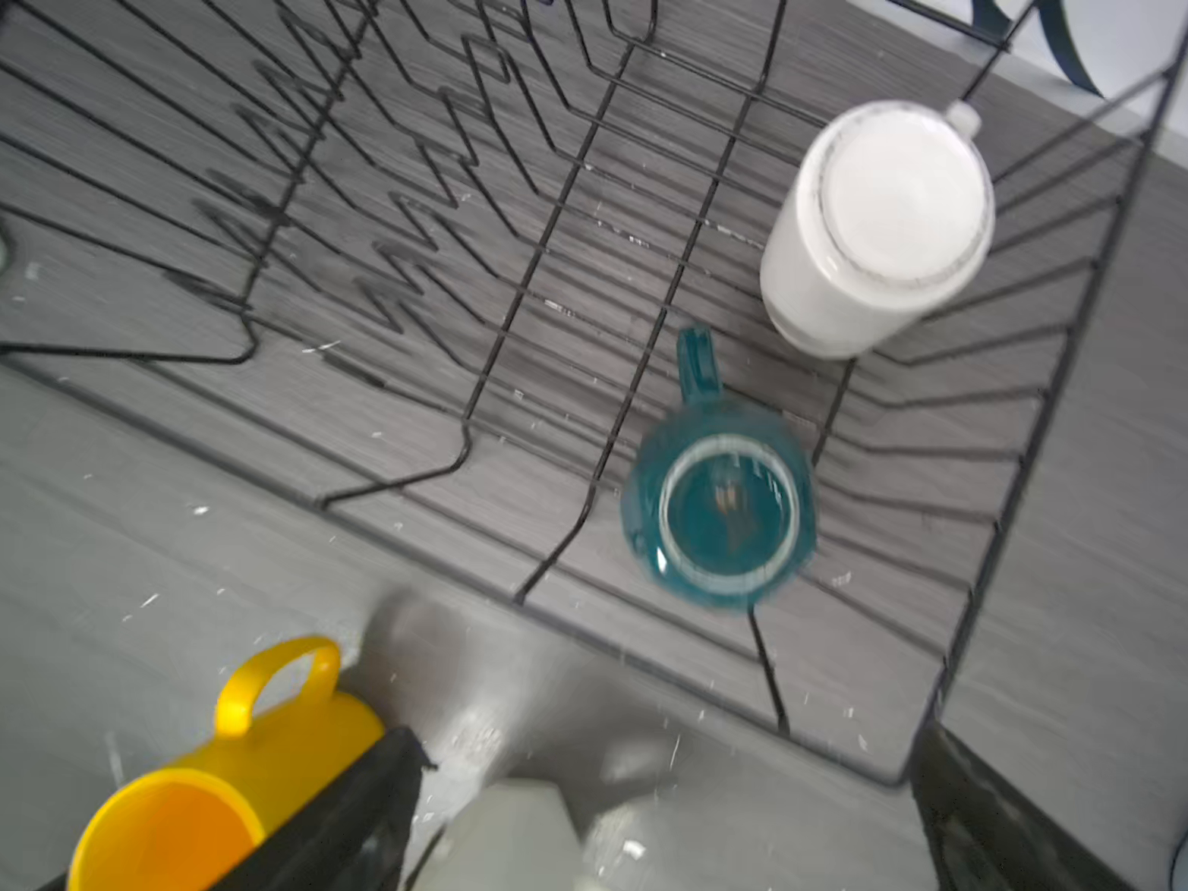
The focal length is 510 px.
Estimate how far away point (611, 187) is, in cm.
31.4
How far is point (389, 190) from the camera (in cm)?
31.2
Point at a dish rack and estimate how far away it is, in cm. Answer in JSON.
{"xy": [396, 216], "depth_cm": 31.2}
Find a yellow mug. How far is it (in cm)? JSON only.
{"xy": [179, 826], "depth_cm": 23.9}
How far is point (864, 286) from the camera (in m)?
0.207
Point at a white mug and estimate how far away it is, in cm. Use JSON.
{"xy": [877, 244], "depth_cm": 20.5}
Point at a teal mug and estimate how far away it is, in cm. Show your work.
Position in the image: (720, 485)
Opposite edges: (628, 542), (780, 418)
Apparent size = √((780 − 628)² + (542 − 418)²) = 196 px
True size ≈ 6.7 cm
Depth = focal length × true size / apparent size = 510 × 6.7 / 196 = 17.4 cm
